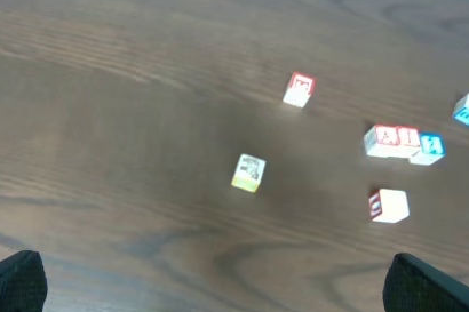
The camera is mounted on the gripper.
the depth at the plain white block at pixel 388,201? Answer: Depth: 17.1 inches.
Edge to edge, how wide is the plain white block at pixel 388,201? Answer: My estimate is 1.6 inches.
